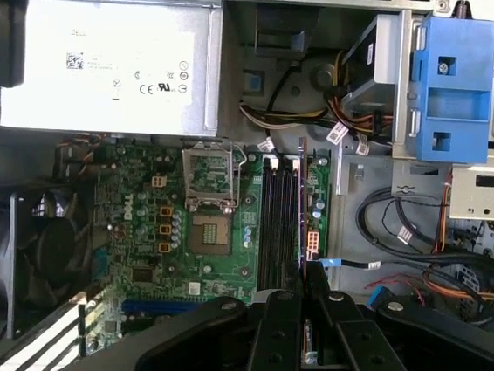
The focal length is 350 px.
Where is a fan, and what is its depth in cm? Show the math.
Pixel: (46, 240)
Endpoints: (45, 189), (45, 317)
Apparent size = 317 − 189 = 128 px
Real size ≈ 9.0 cm
Depth = focal length × real size / apparent size = 350 × 9.0 / 128 = 24.6 cm
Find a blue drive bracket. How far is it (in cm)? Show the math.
Pixel: (451, 79)
Endpoints: (447, 161), (455, 18)
Apparent size = √((455 − 447)² + (161 − 18)²) = 143 px
Real size ≈ 8.1 cm
Depth = focal length × real size / apparent size = 350 × 8.1 / 143 = 19.8 cm
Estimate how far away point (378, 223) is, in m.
0.365
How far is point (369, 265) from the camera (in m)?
0.349
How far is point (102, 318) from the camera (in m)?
0.354
